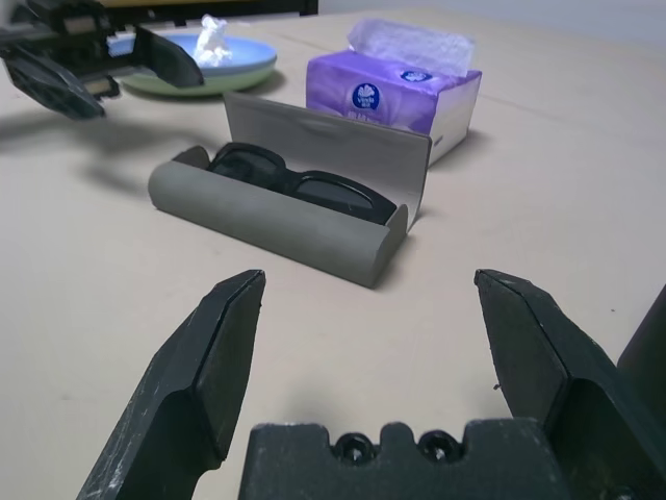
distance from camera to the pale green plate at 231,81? 0.430 meters
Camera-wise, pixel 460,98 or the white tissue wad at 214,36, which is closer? pixel 460,98
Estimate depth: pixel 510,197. 0.299 meters
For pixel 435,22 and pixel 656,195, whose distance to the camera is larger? pixel 435,22
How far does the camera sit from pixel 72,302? 0.191 meters
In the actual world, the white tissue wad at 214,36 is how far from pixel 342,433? 0.473 meters
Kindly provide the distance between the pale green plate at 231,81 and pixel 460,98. 0.239 meters
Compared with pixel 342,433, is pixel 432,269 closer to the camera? nope
